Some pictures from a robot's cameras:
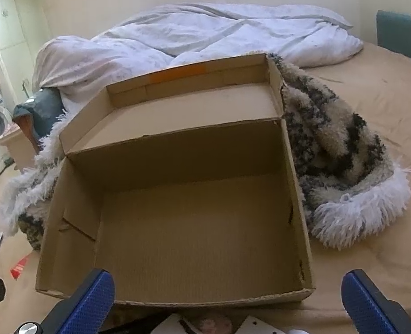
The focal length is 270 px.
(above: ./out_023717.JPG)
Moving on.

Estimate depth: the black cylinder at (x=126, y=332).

about 24.5 cm

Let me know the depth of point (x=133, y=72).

about 61.2 cm

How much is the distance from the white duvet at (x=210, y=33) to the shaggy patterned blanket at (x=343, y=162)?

about 107.6 cm

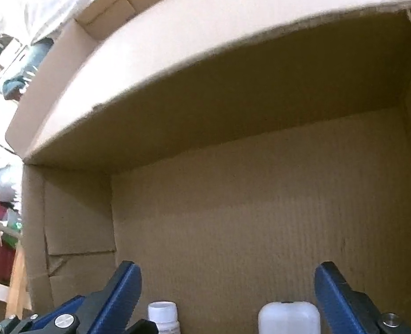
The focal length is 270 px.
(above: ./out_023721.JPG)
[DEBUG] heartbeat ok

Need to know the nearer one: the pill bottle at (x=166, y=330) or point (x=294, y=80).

point (x=294, y=80)

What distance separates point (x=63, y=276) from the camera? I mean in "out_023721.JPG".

about 20.6 cm

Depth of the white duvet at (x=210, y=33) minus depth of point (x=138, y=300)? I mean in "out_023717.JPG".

about 89.5 cm

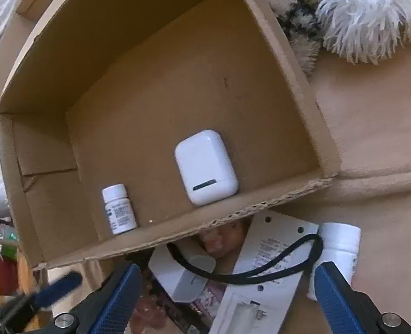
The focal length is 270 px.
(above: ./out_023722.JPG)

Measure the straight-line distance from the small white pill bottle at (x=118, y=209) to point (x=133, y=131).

about 7.7 cm

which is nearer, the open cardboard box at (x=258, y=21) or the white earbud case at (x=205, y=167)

the open cardboard box

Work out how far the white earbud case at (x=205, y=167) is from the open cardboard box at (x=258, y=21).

about 12.3 cm

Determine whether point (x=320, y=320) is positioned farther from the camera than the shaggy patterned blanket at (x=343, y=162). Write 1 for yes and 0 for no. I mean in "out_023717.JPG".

0

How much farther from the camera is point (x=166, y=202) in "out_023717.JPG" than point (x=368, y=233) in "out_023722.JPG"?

23.5 cm

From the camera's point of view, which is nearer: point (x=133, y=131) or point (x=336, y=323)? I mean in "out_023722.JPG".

point (x=336, y=323)

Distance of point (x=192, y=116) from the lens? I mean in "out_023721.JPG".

about 15.4 cm

